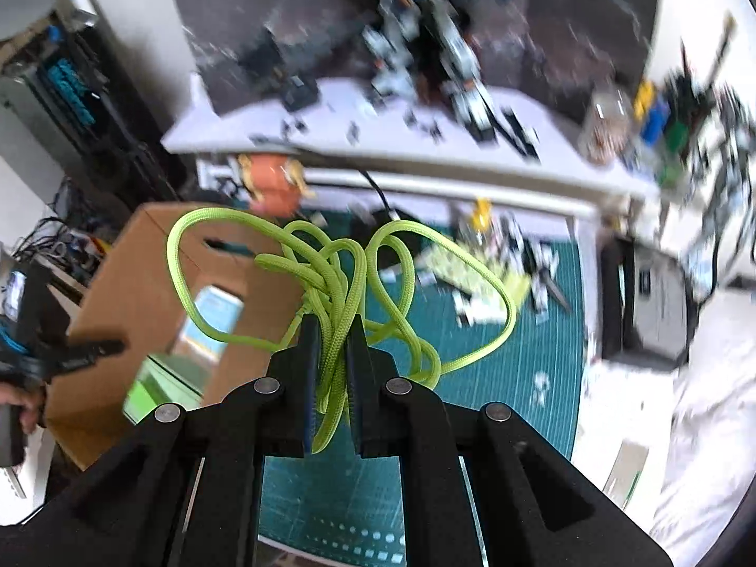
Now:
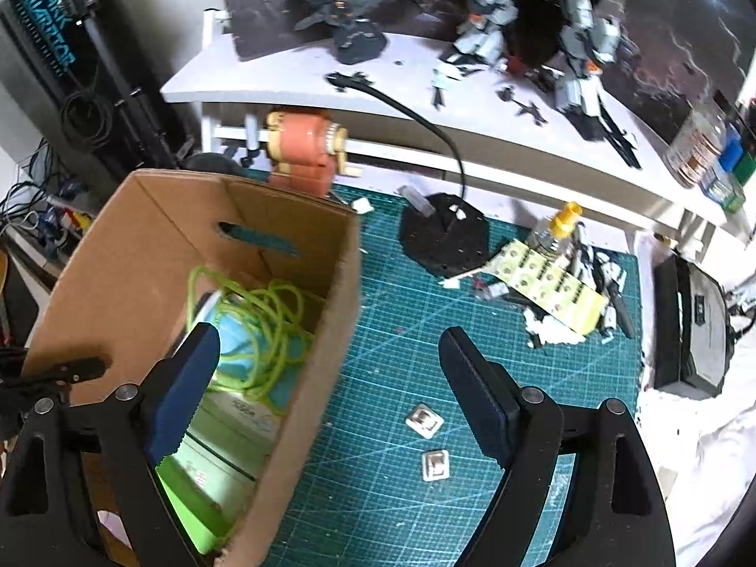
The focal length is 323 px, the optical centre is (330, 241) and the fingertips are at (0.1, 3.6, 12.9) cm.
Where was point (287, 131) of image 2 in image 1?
[256, 169]
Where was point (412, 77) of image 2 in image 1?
[340, 117]
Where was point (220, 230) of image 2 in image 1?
[208, 245]
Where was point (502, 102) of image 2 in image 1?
[408, 129]
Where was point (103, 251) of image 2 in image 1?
[121, 265]
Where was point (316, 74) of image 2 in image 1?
[270, 124]
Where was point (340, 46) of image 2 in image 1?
[285, 100]
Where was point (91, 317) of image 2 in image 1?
[114, 311]
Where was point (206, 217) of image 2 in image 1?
[200, 237]
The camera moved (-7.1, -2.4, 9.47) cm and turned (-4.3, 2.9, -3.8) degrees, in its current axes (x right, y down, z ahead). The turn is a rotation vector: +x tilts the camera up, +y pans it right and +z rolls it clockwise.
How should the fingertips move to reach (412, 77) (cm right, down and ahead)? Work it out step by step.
Same point in image 1: (340, 117)
Lens distortion: too large to triangulate
Depth by eye ~ 25.2 cm
Right of the camera ~ 7.3 cm
Down from the camera ~ -14.5 cm
From the fingertips = (right, down, depth) - fingertips = (7.3, -14.5, 25.2) - (0.1, 3.6, 12.9) = (7.2, -18.1, 12.3) cm
Between the fingers? no
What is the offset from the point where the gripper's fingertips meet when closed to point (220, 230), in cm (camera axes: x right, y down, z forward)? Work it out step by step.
Same point in image 1: (208, 245)
Lens distortion: too large to triangulate
Depth by eye ~ 25.9 cm
Right of the camera ~ -9.2 cm
Down from the camera ~ -0.9 cm
From the fingertips = (right, down, depth) - fingertips = (-9.2, -0.9, 25.9) - (0.1, 3.6, 12.9) = (-9.3, -4.5, 13.0) cm
Between the fingers? no
